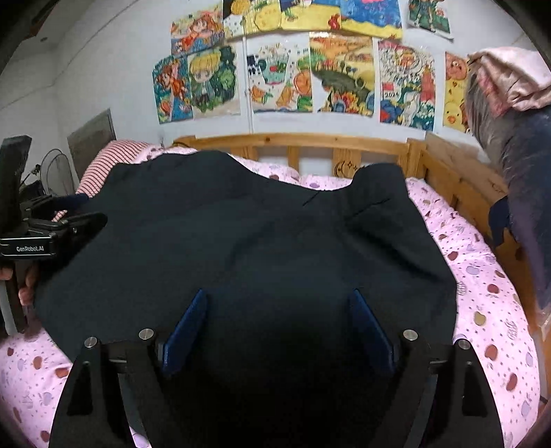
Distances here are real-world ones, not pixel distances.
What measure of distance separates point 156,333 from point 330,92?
86.6 cm

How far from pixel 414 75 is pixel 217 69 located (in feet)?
2.629

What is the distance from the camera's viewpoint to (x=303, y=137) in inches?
30.30

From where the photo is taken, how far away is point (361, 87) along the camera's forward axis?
0.640 m

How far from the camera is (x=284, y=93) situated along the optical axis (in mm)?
736

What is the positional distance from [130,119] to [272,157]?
3.055ft

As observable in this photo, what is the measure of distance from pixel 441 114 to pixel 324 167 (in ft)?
1.868

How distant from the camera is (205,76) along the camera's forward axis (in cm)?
75.6

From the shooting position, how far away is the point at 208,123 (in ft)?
2.913

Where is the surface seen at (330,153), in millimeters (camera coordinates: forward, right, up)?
(794, 216, 280)

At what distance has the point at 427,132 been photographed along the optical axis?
604 mm

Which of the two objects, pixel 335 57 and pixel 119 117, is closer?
pixel 335 57

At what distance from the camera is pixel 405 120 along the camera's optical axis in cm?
65.0

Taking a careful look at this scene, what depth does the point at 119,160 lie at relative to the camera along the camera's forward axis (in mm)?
402

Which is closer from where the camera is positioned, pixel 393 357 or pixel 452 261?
pixel 393 357

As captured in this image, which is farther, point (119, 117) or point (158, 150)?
point (119, 117)

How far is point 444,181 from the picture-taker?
1.559ft

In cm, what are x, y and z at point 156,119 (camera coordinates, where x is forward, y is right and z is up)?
(92.9, -64.4, 57.2)

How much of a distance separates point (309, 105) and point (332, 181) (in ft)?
1.707

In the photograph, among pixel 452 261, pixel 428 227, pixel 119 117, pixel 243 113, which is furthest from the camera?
pixel 119 117

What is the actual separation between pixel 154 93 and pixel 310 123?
83.2 centimetres

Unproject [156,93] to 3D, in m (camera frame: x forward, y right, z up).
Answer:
(0.839, -0.620, 0.689)

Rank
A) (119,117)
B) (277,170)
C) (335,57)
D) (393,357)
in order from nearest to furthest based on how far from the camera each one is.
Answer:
(393,357) → (277,170) → (335,57) → (119,117)
